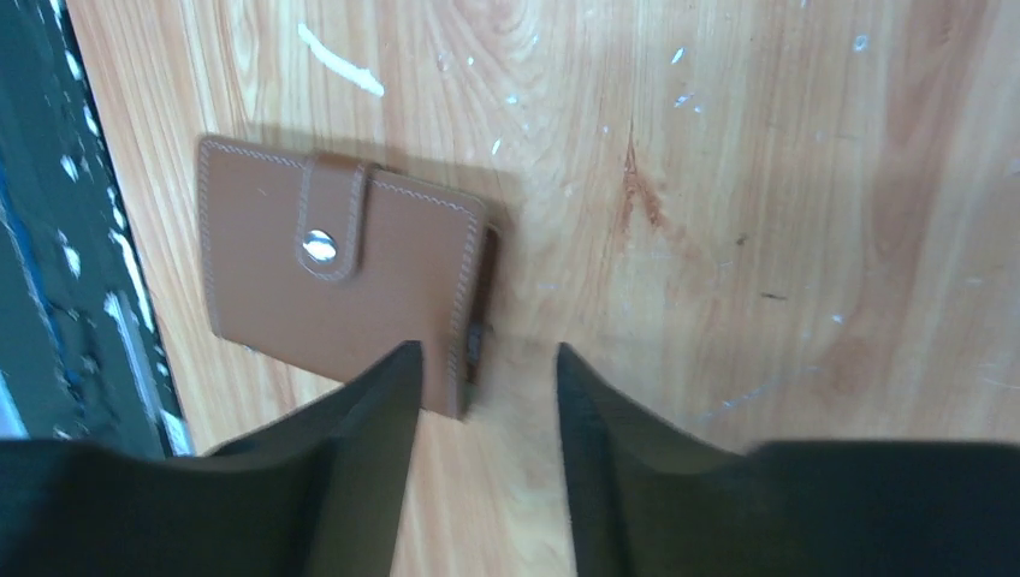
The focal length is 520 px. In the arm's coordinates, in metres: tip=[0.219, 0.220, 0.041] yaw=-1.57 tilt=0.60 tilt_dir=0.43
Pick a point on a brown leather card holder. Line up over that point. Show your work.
Brown leather card holder: at (345, 247)
Going straight down, the gripper lands at: (508, 320)
Offset right in the image ≈ -0.049 m
Offset up in the image ≈ 0.026 m
Image right, in the arm's axes = (cos(yaw), sin(yaw)) = (cos(-1.57), sin(-1.57)) = (0.001, -1.000)
Image up, in the arm's axes = (-sin(yaw), cos(yaw)) = (1.000, 0.001)
Move = offset right × image right + offset up × image up = -0.049 × (0.001, -1.000) + 0.026 × (1.000, 0.001) = (0.026, 0.049) m
New position = tip + move = (0.219, 0.220) + (0.026, 0.049) = (0.245, 0.269) m
Distance to move = √(0.026² + 0.049²) = 0.055 m
Lined up already (within 0.02 m)? 0.055 ≥ 0.02, so no
